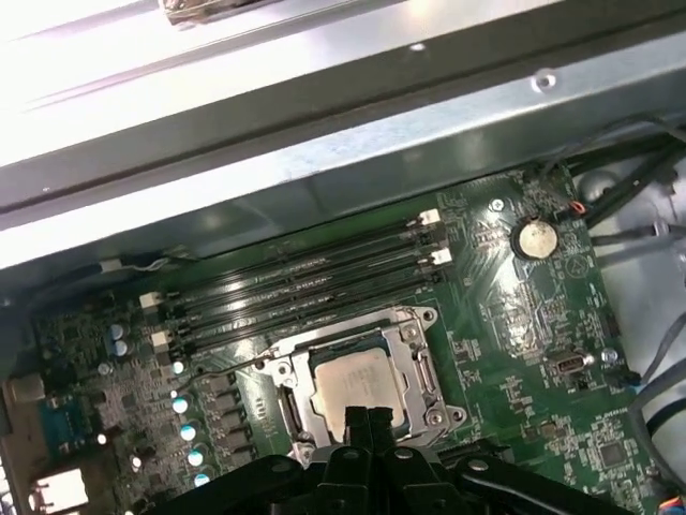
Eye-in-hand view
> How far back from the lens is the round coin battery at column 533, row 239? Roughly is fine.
22 centimeters
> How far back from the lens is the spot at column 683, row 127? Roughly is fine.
23 centimeters
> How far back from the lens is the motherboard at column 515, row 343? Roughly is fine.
23 centimeters
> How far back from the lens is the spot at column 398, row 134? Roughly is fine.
8 centimeters
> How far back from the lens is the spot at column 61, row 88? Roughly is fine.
26 centimeters
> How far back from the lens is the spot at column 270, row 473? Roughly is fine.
11 centimeters
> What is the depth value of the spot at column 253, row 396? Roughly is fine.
23 centimeters
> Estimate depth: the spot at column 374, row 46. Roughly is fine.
26 centimeters
